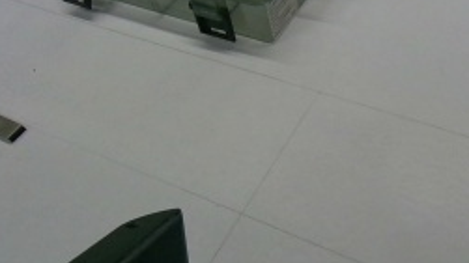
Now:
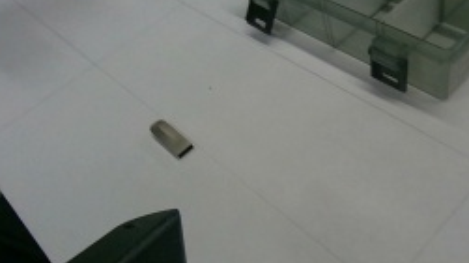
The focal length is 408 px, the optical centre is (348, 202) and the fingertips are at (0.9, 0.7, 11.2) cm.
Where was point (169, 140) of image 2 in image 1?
out of view
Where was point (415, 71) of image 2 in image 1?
[240, 21]
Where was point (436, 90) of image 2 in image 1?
[262, 34]
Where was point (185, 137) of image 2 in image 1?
[14, 120]
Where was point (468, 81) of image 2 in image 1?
[290, 23]
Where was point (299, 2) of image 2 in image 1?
out of view
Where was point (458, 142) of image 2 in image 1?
[290, 76]
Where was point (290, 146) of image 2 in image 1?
[131, 109]
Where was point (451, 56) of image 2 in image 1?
out of view
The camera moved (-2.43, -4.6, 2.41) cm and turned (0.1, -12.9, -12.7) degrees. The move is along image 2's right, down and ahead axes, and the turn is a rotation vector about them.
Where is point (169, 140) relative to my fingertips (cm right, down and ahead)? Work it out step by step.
In image 1: out of view, so can't triangulate
Depth by eye ≈ 27.0 cm
Right of the camera ≈ -12.0 cm
Down from the camera ≈ -4.2 cm
From the fingertips = (right, down, depth) − fingertips = (-12.0, -4.2, 27.0) − (0.9, 0.7, 11.2) = (-12.9, -4.9, 15.8) cm
If I closed now, would that point be between the fingertips? no
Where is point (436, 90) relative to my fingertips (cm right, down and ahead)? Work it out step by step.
In image 1: (262, 34)
Lens distortion: small
Without the rotation = (262, 34) rotated by (-0.1, 12.9, 12.7) degrees = (393, 32)
Parallax in y = 32 − 90 = -58 px
Pixels from centre = 32 − 202 = -170 px
Depth = (focal length × move down − pixels from centre × move ahead) ÷ parallax = (408 × (-4.6) − (-170) × 2.41) ÷ (-58) = (-1876.8 − (-409.7)) ÷ (-58) = -1467.1 ÷ (-58) = 25.3 cm
Right of the camera = (x − centre x) × depth ÷ focal length = (436 − 348) × 25.3 ÷ 408 = 5.5 cm
Down from the camera = (y − centre y) × depth ÷ focal length = (90 − 202) × 25.3 ÷ 408 = -6.9 cm
From the fingertips = (right, down, depth) − fingertips = (5.5, -6.9, 25.3) − (0.9, 0.7, 11.2) = (4.6, -7.6, 14.1) cm
If I closed now, would that point be between the fingertips? no
